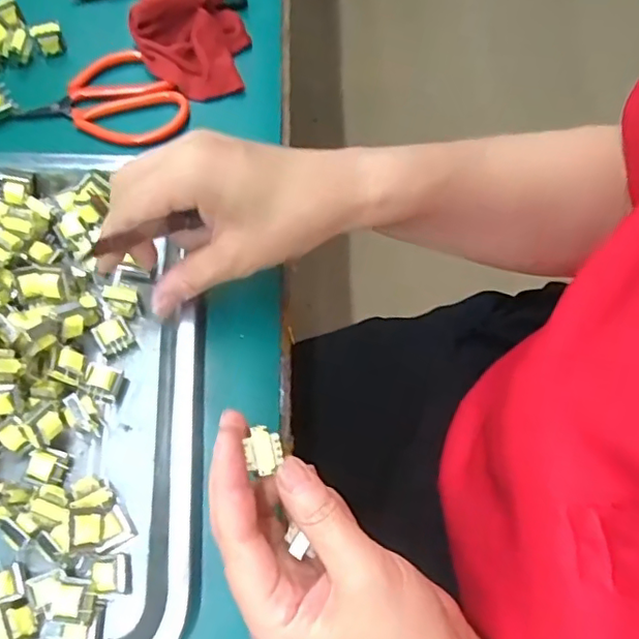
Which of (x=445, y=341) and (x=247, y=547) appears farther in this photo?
(x=445, y=341)

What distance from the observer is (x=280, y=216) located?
28.5 cm

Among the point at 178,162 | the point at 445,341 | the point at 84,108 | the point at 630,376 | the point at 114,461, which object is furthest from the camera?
the point at 445,341

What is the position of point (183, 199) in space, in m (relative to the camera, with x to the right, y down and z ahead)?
(-0.064, -0.056, 0.279)

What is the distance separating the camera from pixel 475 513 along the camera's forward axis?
1.021 ft

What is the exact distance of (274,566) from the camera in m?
0.23

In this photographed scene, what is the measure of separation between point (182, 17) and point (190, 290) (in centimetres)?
21.3

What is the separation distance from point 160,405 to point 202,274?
0.266 feet

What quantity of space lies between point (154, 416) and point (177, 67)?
0.787ft

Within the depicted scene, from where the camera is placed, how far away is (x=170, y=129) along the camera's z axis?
15.67 inches

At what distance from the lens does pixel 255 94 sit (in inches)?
16.59

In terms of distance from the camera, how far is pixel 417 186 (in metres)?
0.30

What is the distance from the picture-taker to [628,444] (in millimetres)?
205

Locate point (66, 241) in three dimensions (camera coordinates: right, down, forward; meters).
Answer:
(-0.149, -0.045, 0.345)

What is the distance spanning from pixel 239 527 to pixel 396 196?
17.1 cm

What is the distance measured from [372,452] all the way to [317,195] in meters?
0.22

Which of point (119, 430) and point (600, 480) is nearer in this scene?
point (600, 480)

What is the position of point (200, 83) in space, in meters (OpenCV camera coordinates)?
(-0.082, -0.159, 0.408)

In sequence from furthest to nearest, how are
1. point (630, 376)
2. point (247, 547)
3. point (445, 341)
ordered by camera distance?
point (445, 341) → point (247, 547) → point (630, 376)

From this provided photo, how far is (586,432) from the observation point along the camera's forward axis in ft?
0.72

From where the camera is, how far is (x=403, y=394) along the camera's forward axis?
45.5 cm

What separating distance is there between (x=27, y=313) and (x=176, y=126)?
0.16 metres

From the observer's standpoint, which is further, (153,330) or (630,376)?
(153,330)
